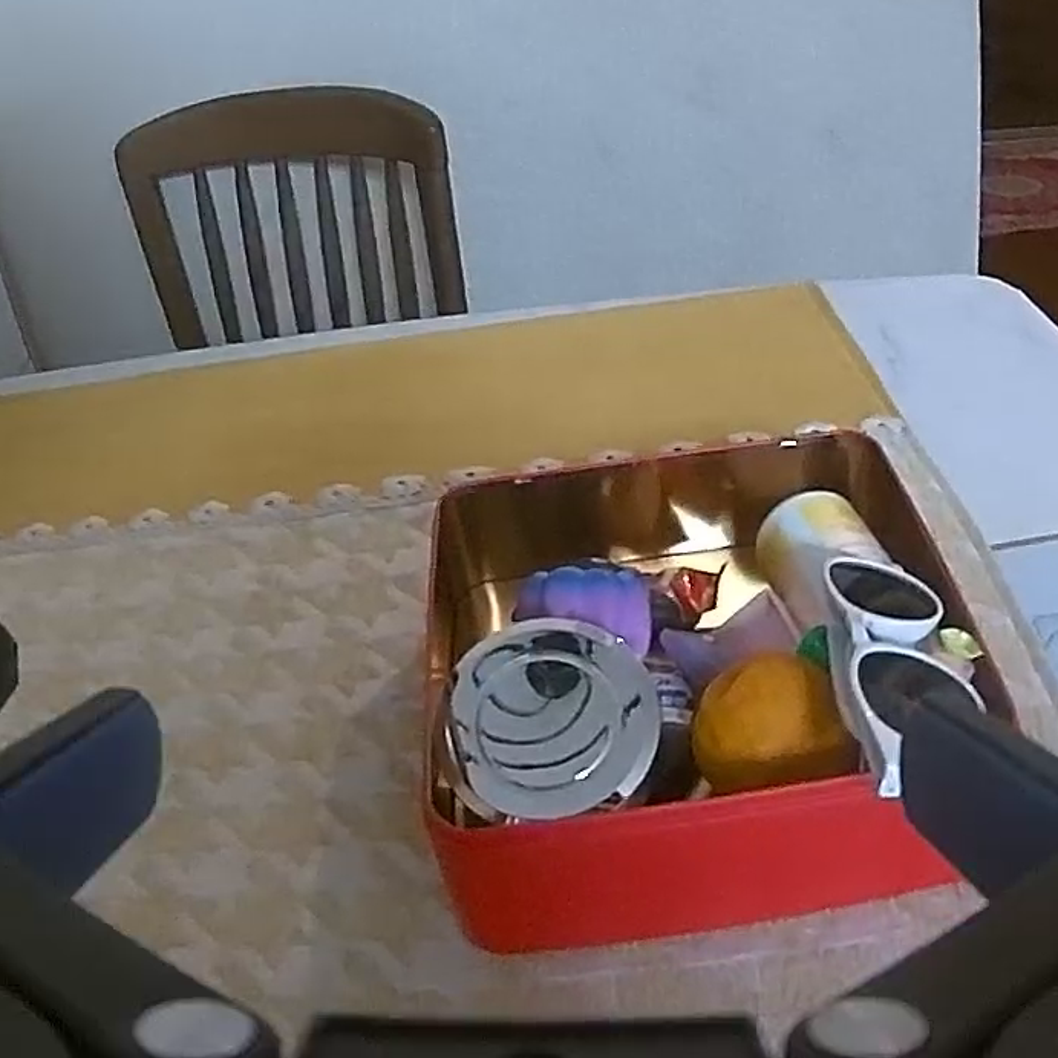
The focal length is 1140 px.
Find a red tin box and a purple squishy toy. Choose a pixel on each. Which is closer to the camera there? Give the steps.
Red tin box: pixel (685, 887), depth ≈ 31.7 cm
Purple squishy toy: pixel (593, 596), depth ≈ 39.7 cm
Comparison: 31.7 < 39.7
Closer: red tin box
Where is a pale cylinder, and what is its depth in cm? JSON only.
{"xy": [815, 535], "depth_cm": 40.9}
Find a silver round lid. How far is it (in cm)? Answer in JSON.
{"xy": [555, 721], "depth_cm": 35.7}
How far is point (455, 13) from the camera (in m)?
1.247
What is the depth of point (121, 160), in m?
1.268
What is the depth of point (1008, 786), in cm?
9.8
